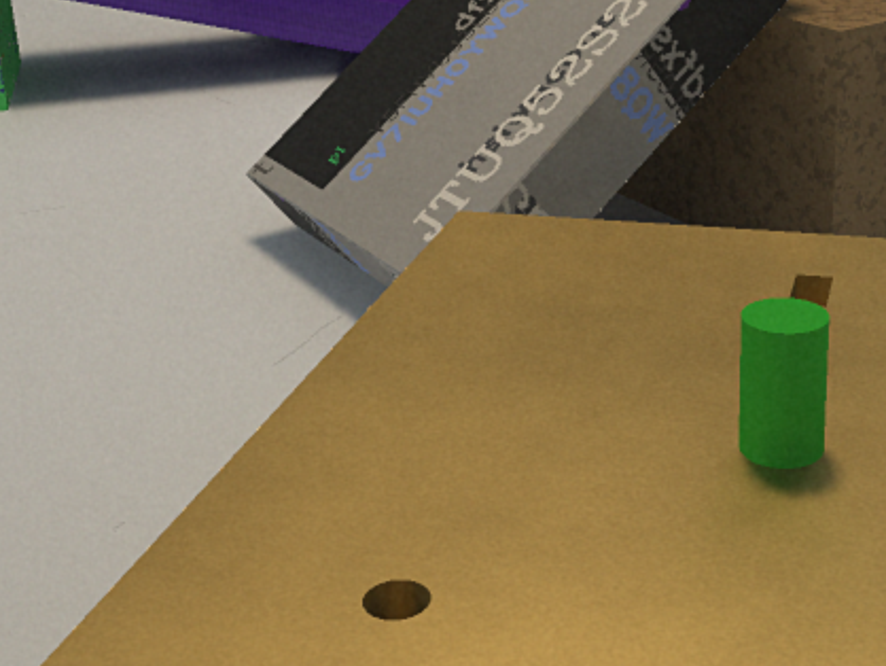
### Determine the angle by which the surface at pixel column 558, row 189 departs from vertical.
0°.

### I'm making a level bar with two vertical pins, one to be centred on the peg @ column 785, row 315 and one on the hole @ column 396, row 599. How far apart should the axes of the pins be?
0.06 m.

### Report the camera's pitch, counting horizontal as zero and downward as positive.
25°.

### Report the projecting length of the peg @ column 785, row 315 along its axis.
0.02 m.

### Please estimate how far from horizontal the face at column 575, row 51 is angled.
36°.

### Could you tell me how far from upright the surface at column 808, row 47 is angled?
0°.

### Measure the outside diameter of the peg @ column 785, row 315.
0.01 m.

